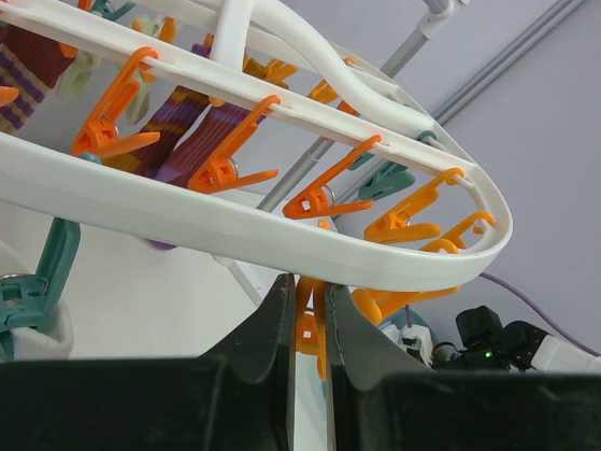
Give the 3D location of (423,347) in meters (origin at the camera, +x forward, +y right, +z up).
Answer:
(0.698, 0.206, -0.204)

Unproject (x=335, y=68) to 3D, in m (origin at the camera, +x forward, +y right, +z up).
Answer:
(0.282, 0.024, 0.105)

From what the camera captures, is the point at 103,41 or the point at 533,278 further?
the point at 533,278

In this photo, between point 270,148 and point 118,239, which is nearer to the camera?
point 118,239

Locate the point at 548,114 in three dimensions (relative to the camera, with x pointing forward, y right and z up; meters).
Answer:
(0.809, 0.486, 0.217)

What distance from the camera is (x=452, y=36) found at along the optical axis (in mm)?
774

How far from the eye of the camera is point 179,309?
609mm

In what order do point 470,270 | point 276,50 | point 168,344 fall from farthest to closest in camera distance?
point 168,344 → point 276,50 → point 470,270

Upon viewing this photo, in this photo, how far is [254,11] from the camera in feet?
0.822

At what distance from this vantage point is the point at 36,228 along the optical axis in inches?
21.41

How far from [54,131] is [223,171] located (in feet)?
1.607

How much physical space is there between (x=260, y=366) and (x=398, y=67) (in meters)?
0.512

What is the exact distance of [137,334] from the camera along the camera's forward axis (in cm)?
54.0

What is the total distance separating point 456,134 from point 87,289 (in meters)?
0.800

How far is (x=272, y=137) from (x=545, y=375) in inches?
33.91

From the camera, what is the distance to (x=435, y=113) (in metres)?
0.959

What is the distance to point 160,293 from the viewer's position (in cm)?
60.6

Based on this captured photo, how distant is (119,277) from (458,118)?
772 millimetres

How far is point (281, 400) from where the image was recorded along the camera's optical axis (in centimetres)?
8.1

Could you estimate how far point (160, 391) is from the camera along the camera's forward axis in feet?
0.106

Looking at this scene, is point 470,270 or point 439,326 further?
point 439,326

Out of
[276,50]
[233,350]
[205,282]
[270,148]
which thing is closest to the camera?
[233,350]

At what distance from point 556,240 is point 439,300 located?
10.70 inches
